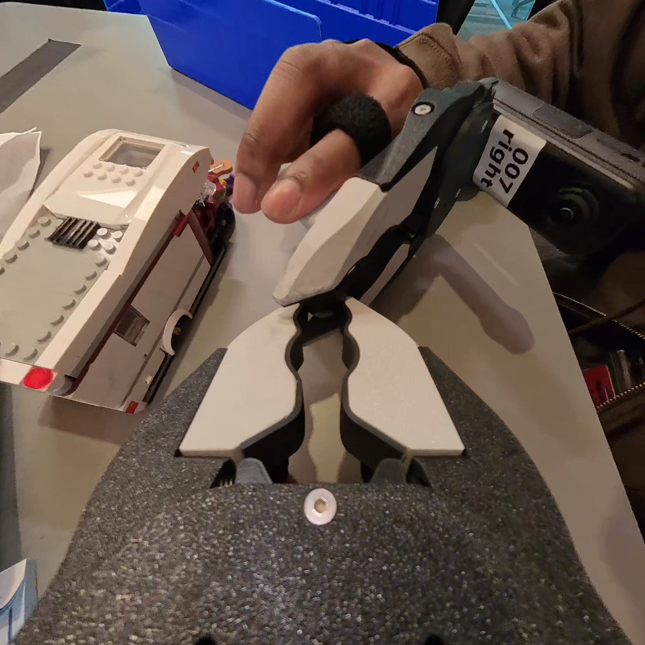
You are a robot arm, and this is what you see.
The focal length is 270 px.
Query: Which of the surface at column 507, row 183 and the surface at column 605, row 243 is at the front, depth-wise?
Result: the surface at column 605, row 243
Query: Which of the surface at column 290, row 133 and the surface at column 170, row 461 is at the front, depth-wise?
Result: the surface at column 170, row 461
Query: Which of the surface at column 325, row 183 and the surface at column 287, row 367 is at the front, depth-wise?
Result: the surface at column 287, row 367
